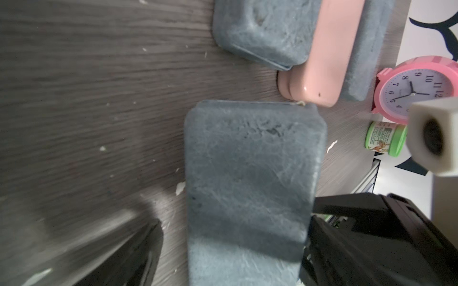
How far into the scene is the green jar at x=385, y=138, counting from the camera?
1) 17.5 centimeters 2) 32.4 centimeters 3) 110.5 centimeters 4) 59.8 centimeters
2

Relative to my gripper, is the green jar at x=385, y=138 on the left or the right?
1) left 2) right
2

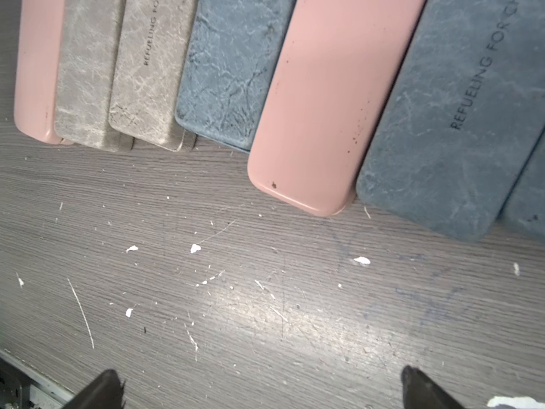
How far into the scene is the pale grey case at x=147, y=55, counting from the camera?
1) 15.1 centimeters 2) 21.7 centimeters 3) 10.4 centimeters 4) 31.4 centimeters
2

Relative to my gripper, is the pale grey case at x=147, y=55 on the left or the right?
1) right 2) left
2

